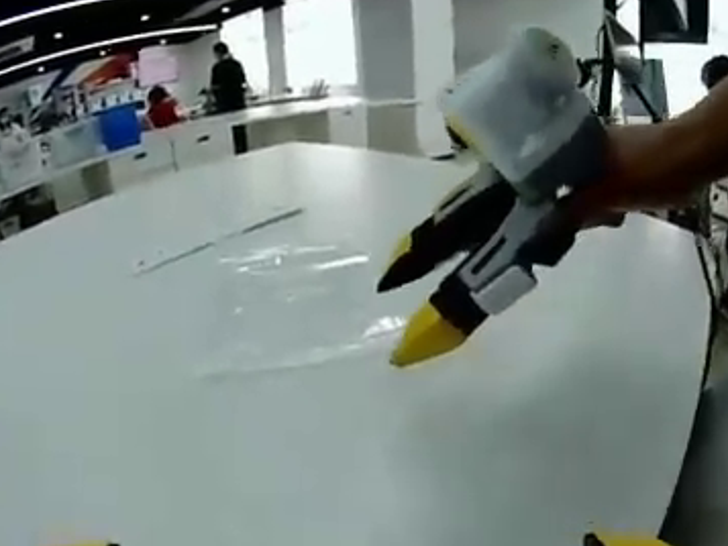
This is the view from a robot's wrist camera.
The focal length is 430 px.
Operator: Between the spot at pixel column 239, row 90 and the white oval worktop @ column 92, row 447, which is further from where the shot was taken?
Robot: The spot at pixel column 239, row 90.
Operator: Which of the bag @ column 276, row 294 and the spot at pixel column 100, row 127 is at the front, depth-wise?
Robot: The bag @ column 276, row 294.
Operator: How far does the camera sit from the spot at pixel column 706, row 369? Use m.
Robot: 0.299 m.
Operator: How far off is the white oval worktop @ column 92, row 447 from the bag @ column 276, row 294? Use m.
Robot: 0.236 m.
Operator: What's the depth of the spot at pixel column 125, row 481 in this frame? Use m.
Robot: 0.217 m.
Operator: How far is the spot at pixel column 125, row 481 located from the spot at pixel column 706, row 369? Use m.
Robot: 0.479 m.
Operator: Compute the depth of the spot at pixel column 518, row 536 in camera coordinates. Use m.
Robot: 0.185 m.
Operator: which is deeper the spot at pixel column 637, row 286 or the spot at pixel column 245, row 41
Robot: The spot at pixel column 245, row 41.
